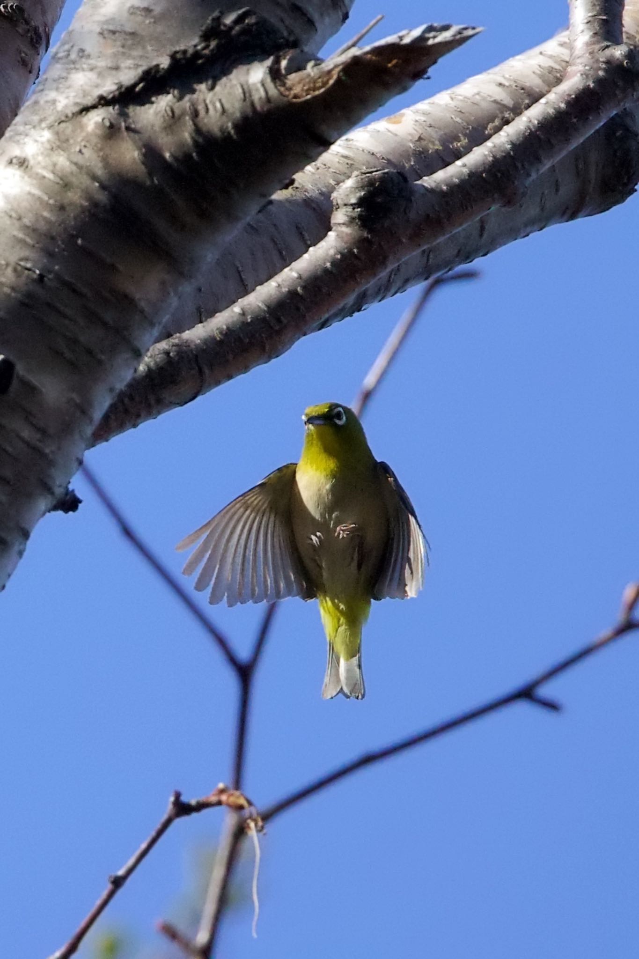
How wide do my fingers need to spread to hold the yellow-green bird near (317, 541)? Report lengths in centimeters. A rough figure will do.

8 centimeters

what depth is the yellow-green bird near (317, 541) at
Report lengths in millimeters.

645 millimeters

